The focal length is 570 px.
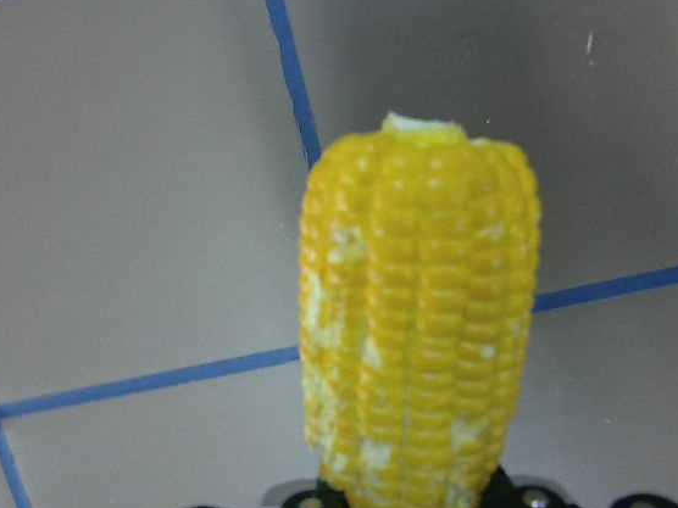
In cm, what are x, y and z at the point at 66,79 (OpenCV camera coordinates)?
(-15.4, -9.9, 32.4)

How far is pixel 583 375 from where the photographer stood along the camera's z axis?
326 millimetres

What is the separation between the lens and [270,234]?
329mm

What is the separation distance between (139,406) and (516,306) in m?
0.308

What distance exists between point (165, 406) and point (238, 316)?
0.248 feet

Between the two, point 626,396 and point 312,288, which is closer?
point 312,288

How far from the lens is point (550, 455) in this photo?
0.336 m

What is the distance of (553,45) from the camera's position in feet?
0.975

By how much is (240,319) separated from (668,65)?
276 millimetres

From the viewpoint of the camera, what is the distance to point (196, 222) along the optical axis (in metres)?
0.331

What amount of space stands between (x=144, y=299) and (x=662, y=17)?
32.7cm

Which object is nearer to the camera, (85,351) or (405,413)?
(405,413)

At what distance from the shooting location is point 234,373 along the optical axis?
1.134 ft

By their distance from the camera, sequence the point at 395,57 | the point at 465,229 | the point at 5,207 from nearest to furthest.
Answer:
the point at 465,229
the point at 395,57
the point at 5,207

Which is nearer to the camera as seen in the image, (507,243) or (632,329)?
(507,243)

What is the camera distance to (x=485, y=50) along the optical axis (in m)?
0.301

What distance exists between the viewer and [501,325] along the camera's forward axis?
10.5 cm

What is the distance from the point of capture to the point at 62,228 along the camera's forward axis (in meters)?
0.339

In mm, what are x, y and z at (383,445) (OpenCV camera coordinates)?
(9, 38, 112)

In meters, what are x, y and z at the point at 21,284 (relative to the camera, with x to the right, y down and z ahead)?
(-0.192, 0.018, 0.348)

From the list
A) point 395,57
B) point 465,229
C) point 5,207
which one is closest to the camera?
point 465,229

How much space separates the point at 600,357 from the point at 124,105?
30.8cm

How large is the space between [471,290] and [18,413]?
358 mm
